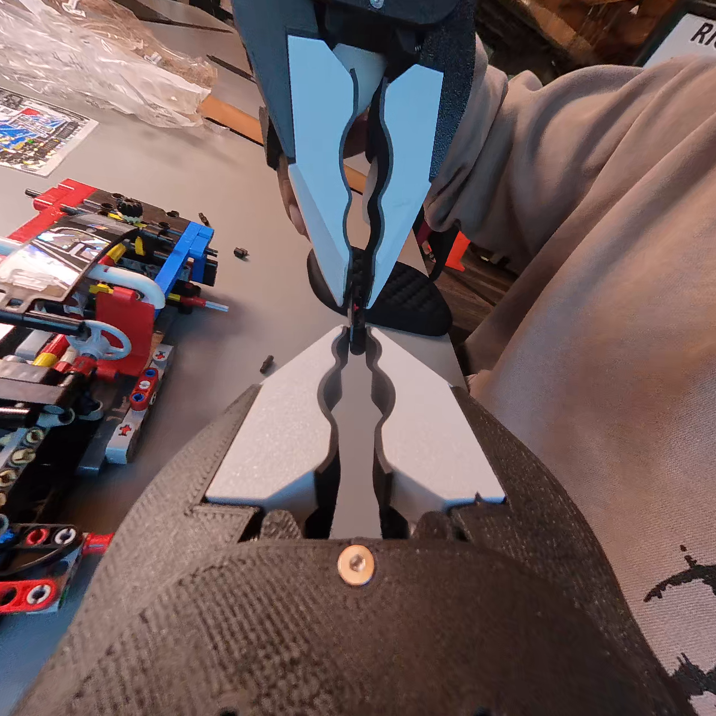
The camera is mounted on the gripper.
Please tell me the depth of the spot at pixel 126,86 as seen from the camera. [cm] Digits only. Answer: 33.0
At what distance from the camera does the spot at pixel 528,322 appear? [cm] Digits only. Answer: 25.0
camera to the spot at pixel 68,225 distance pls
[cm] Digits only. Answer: 14.7
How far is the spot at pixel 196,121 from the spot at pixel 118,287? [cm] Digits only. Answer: 44.1
